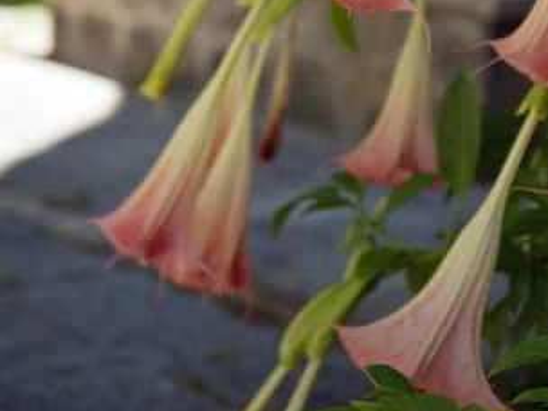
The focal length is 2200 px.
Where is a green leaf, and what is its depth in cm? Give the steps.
Location: (458, 134)
Edge pixels: (458, 197), (462, 71)
Span in pixels = √((462 − 458)² + (197 − 71)²) = 126 px
Real span ≈ 9.6 cm
Distance from the camera = focal length × real span / span in pixels = 2200 × 9.6 / 126 = 167.6 cm
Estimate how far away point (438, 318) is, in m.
1.41
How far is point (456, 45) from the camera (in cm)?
366.6
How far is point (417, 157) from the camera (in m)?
1.65
